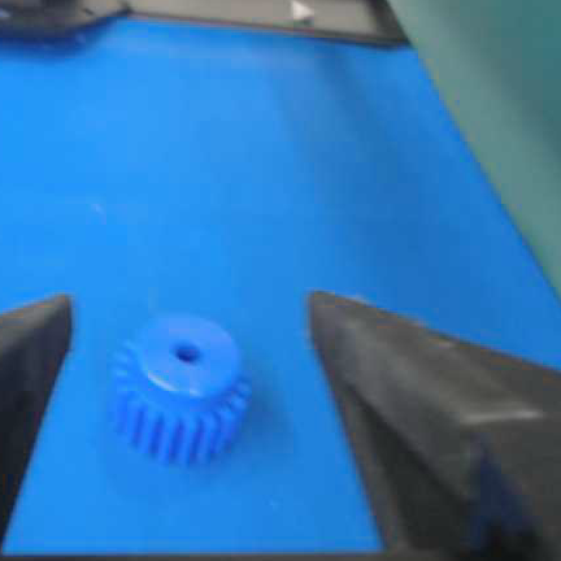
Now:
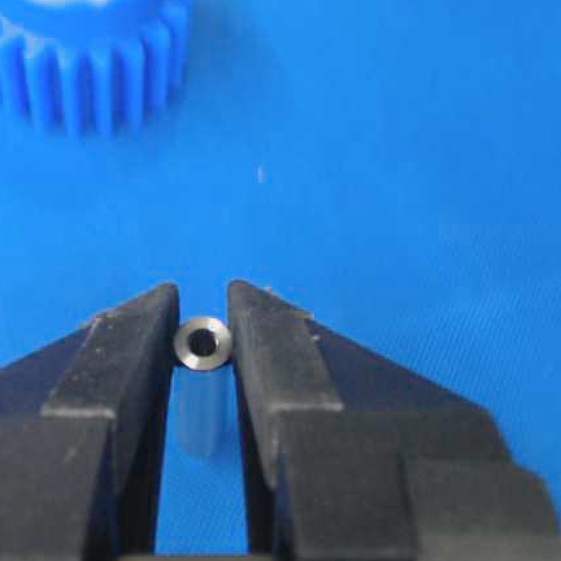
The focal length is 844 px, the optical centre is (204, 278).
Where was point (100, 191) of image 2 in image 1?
[175, 502]
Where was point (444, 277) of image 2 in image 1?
out of view
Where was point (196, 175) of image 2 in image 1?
[236, 501]
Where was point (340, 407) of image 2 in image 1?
on the gripper
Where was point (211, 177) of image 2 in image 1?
[244, 504]
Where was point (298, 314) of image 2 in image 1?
on the gripper
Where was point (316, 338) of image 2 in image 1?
on the gripper
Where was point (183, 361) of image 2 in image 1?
out of view
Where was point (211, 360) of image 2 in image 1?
out of view
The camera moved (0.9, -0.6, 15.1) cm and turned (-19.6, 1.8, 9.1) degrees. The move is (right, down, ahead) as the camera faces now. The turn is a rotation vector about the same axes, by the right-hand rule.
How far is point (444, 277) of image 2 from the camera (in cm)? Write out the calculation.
Match in image 1: out of view, so can't triangulate
Depth by eye: about 22.9 cm
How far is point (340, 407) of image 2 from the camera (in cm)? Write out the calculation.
Match in image 1: it moves with the camera, so can't triangulate
Depth by eye: about 8.6 cm
